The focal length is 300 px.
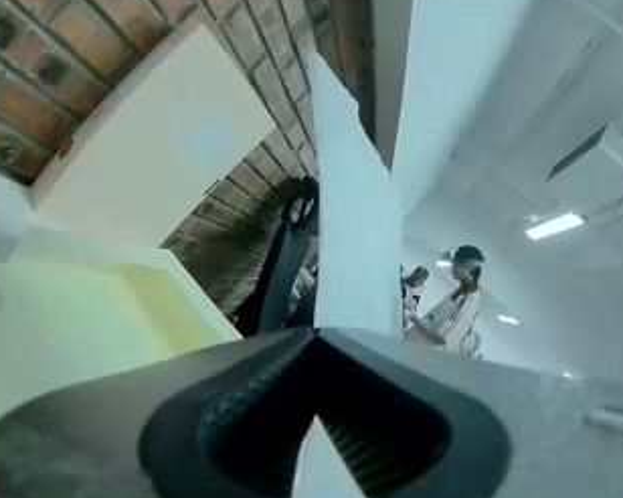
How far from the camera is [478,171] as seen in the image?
11.524 feet

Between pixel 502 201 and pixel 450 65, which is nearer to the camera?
pixel 450 65

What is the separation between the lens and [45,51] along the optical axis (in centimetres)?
22.5

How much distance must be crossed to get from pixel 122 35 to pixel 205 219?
506 millimetres

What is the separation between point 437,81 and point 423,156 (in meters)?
0.902

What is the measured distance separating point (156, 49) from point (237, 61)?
173 millimetres

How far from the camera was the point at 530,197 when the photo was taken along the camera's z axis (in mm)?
3156

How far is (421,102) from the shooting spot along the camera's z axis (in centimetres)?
92.5

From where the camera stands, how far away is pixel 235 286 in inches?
50.45

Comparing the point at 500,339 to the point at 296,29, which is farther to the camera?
the point at 500,339

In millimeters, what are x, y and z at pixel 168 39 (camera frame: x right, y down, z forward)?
(-184, -257, 303)

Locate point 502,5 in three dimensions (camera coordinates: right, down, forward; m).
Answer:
(0.769, -0.899, 0.826)

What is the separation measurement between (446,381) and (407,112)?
3.148 ft

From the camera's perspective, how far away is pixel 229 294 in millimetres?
1300

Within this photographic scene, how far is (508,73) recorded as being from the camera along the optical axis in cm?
201.8

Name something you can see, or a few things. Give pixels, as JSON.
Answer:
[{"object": "sheet", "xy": [359, 197]}]

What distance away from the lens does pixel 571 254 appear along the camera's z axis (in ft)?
10.877

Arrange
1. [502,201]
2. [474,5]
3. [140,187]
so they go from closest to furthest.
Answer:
[140,187] < [474,5] < [502,201]
